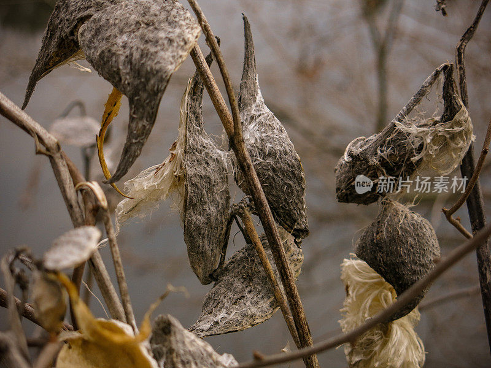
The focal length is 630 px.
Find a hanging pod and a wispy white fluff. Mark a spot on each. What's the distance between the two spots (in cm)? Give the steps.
Hanging pod: pixel (204, 190), depth ≈ 25.7 cm
Wispy white fluff: pixel (156, 179), depth ≈ 26.8 cm
Difference across the image ≈ 2.2 cm
Depth difference = 26.8 - 25.7 = 1.1 cm
Distance = sqrt(difference across the image^2 + depth difference^2) = sqrt(2.2^2 + 1.1^2) = 2.5 cm
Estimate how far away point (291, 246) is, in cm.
27.2
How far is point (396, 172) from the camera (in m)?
0.288
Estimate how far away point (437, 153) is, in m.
0.289
